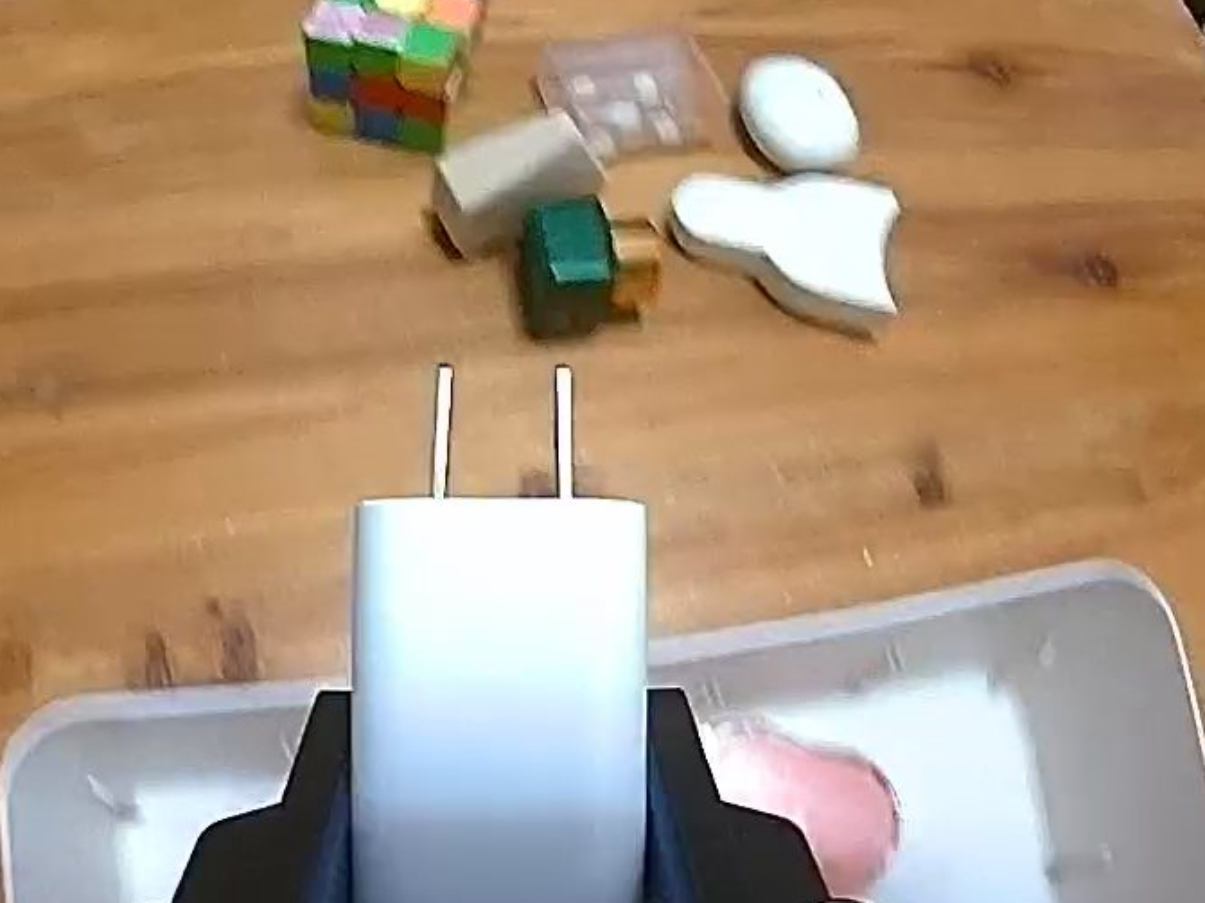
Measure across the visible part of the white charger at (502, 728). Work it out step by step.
True size ~ 2.5 cm
Edges: (353, 727), (645, 730)
Size in pixels = sqrt((645 - 353)**2 + (730 - 727)**2) = 292 px
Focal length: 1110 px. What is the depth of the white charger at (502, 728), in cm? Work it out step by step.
Distance = focal length * true size / size in pixels = 1110 * 2.5 / 292 = 9.5 cm
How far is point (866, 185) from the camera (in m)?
0.421
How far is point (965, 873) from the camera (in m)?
0.314
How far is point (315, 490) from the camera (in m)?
0.353
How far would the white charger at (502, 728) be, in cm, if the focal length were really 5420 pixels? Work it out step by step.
Distance = focal length * true size / size in pixels = 5420 * 2.5 / 292 = 46.4 cm
